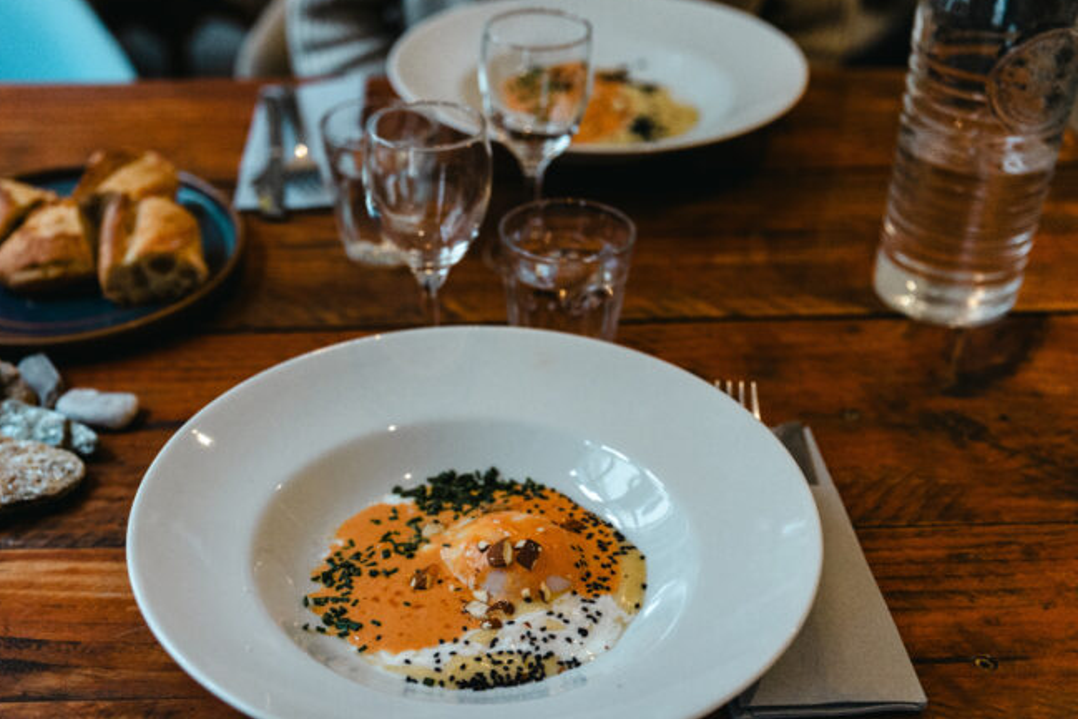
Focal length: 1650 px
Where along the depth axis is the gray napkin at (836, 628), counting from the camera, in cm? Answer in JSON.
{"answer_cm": 69.3}
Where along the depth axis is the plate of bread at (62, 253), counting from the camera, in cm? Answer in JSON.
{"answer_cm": 90.3}
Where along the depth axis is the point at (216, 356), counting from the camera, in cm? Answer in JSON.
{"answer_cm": 87.7}
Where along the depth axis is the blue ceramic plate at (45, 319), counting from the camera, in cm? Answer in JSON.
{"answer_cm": 89.6}
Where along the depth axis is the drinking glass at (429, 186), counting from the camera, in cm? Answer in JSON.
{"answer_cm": 83.2}
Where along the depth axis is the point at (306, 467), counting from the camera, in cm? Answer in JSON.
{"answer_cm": 76.5}
